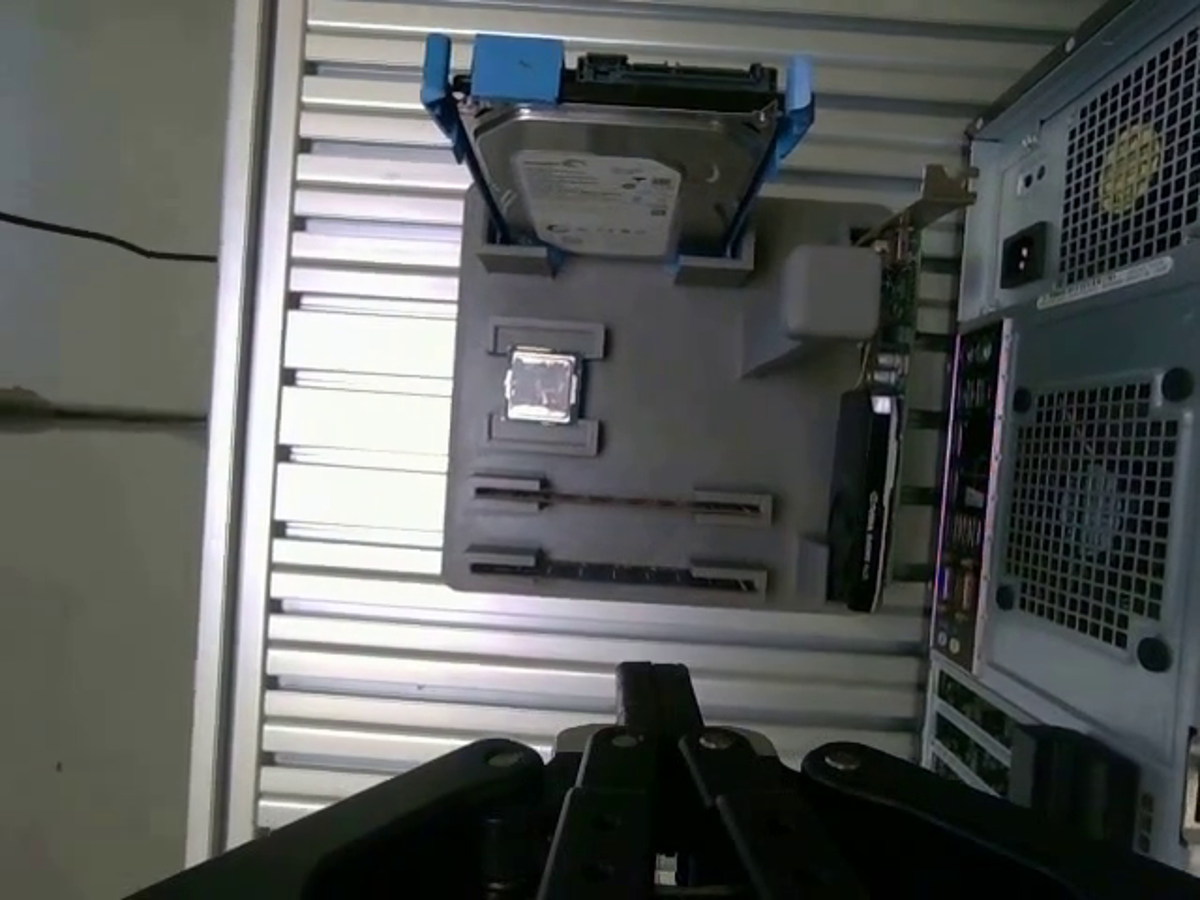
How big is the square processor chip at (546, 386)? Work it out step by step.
Real span ≈ 3.6 cm
Opposite edges: (504, 382), (579, 390)
Apparent span = sqrt((579 - 504)^2 + (390 - 382)^2) = 75 px
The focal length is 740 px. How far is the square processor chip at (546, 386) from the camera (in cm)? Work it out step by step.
Distance = focal length * real span / apparent span = 740 * 3.6 / 75 = 35.5 cm
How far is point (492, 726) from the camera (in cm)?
38.0
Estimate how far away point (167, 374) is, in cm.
116.1
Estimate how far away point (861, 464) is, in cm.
30.3
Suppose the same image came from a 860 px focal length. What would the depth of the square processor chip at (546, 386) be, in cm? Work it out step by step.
Distance = focal length * real span / apparent span = 860 * 3.6 / 75 = 41.3 cm
